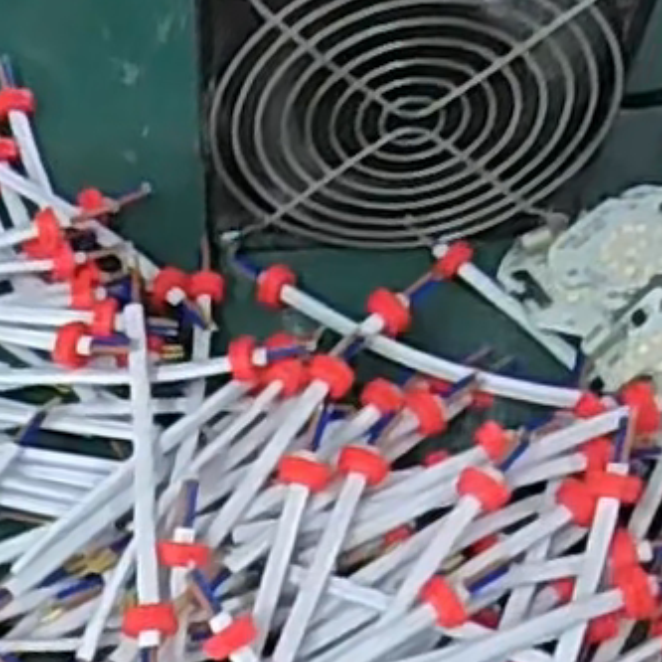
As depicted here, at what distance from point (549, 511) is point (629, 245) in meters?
0.103

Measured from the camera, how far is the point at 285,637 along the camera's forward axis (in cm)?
32.5

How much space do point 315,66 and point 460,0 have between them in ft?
0.135

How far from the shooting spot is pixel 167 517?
33.5 cm

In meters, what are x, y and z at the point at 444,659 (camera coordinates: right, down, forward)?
(0.029, 0.085, 0.331)

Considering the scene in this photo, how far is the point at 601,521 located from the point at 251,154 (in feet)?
0.466

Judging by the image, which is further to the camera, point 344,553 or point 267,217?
point 267,217

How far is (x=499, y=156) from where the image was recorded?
39.5cm

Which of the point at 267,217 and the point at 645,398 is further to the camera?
the point at 267,217

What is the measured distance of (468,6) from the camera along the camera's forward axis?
358 mm

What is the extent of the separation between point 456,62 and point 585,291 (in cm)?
8.5

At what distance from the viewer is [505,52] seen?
36.3cm

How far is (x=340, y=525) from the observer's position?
339mm

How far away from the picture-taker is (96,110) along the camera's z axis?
45.5 centimetres

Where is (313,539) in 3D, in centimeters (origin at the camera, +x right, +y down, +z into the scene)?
(-0.5, 5.5, 34.2)

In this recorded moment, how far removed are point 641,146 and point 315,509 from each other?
195 millimetres

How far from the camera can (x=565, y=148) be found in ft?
1.293

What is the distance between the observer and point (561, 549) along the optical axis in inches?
13.92

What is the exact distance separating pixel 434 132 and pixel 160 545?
0.477 feet

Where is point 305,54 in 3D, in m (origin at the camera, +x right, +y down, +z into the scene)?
(-0.007, -0.072, 0.353)
